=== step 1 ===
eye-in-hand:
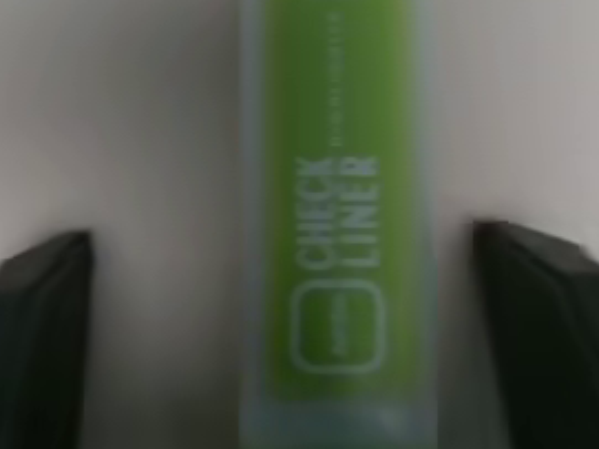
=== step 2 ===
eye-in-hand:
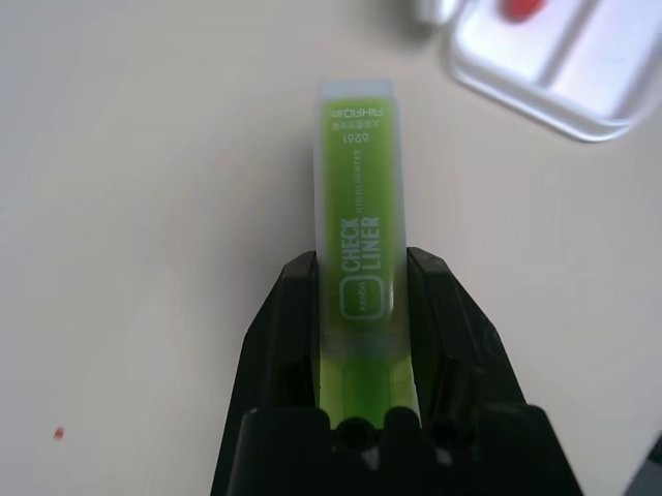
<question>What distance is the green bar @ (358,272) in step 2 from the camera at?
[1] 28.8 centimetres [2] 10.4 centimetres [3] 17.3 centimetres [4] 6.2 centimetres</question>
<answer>2</answer>
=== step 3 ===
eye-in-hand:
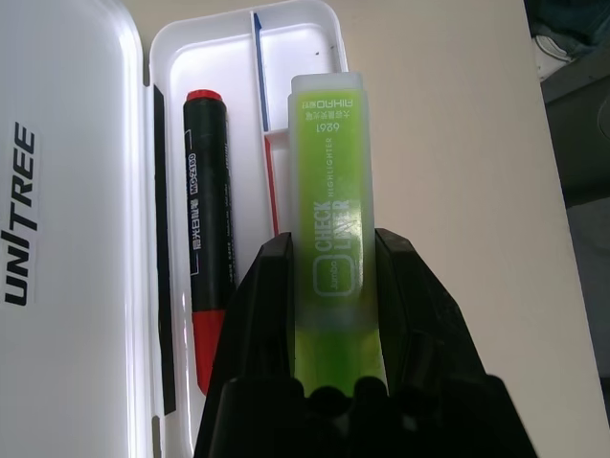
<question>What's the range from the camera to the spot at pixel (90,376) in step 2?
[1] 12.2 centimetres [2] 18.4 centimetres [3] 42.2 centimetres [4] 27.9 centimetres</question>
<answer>2</answer>
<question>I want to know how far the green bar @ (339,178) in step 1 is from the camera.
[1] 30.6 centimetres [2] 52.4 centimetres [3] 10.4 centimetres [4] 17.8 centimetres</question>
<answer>3</answer>
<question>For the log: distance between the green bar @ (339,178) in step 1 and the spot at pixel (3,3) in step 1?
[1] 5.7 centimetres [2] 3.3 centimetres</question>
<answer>1</answer>
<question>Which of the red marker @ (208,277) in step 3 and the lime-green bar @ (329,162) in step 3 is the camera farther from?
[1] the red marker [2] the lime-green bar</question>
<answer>1</answer>
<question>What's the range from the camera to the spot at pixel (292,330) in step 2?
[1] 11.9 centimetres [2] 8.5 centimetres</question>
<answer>2</answer>
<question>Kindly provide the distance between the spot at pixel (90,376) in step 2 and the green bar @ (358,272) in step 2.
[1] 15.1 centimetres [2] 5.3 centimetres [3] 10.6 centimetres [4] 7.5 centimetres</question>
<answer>1</answer>
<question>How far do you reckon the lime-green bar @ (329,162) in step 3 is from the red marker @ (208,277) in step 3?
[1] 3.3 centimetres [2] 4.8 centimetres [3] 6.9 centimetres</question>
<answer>3</answer>
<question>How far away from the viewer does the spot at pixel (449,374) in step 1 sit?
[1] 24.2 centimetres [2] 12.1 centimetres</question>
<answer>2</answer>
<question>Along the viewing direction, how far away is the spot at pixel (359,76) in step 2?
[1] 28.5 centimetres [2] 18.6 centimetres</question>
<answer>2</answer>
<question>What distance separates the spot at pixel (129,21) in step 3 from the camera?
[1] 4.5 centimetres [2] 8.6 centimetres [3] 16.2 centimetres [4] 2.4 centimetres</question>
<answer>3</answer>
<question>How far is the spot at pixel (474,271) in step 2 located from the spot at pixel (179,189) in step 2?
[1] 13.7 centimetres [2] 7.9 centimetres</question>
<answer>1</answer>
